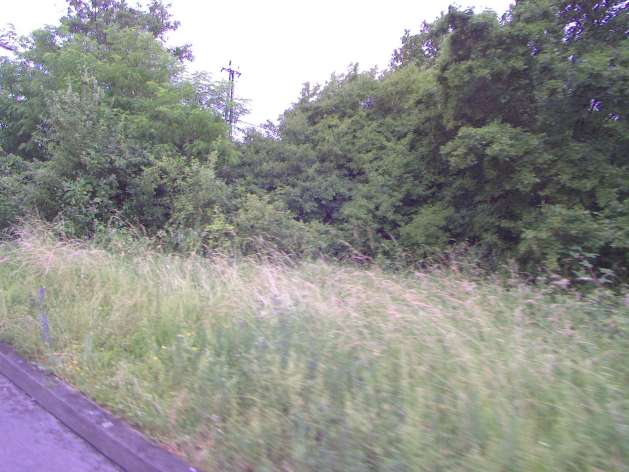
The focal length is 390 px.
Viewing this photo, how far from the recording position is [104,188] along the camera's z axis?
873 centimetres

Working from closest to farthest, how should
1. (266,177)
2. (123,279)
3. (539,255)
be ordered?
(123,279), (539,255), (266,177)

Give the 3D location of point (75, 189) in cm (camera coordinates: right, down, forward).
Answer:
(-518, -97, 833)

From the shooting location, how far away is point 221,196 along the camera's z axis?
9020 mm

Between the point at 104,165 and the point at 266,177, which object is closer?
the point at 104,165

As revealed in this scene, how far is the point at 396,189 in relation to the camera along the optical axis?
10495 millimetres

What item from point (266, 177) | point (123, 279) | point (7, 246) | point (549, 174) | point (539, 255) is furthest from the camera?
point (266, 177)

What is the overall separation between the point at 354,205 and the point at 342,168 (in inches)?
105

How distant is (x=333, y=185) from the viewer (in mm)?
10754

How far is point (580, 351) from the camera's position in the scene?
4093 mm

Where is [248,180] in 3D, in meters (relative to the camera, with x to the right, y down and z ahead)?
(-1.82, -1.47, 10.68)

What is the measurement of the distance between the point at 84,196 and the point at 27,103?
5316 mm

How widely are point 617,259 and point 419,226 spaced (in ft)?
13.0

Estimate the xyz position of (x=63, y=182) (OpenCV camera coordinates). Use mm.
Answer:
(-5663, -1163, 8662)

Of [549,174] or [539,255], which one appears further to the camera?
[549,174]

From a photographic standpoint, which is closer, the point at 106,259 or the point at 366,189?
the point at 106,259

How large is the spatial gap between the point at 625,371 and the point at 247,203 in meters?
7.06

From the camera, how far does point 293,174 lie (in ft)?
36.3

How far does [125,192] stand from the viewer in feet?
34.2

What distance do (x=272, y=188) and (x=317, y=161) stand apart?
1.68 metres

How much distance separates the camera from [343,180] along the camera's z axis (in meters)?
11.4

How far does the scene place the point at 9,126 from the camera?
13153 mm

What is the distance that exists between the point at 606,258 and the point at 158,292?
7411 millimetres
